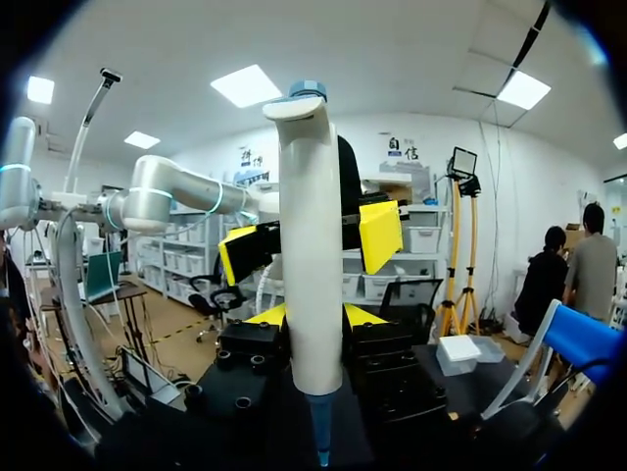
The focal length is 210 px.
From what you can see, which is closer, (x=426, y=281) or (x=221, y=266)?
(x=426, y=281)

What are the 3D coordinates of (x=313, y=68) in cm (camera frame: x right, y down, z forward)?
(-4.4, -149.4, 148.4)

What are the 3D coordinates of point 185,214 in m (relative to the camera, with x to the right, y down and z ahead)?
(-2.050, -0.244, 2.738)

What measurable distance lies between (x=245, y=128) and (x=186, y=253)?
6.567 feet

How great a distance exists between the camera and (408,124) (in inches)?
83.53

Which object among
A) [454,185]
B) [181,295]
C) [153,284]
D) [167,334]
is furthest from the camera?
[153,284]

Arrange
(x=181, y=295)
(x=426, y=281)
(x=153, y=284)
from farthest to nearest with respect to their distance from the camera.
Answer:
(x=153, y=284), (x=181, y=295), (x=426, y=281)

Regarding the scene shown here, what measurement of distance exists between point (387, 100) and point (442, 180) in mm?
1097

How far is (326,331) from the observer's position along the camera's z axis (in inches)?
3.01

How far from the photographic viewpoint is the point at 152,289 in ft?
9.04

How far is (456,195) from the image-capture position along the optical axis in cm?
144.2

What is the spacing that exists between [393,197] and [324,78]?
138.8 centimetres

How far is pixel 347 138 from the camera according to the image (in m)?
2.33

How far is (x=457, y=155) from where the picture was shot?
1.29m

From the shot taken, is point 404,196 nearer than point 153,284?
Yes

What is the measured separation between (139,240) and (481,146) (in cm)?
590.2

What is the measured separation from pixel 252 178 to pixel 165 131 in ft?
5.77

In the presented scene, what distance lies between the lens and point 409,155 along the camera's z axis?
6.968ft

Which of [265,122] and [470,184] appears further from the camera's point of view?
[265,122]

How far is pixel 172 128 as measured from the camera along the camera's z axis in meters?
2.27

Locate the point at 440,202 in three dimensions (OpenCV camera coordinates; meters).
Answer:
(1.363, -0.306, 1.999)

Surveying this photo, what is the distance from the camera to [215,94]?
5.740ft

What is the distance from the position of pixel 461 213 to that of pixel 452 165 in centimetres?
86.7
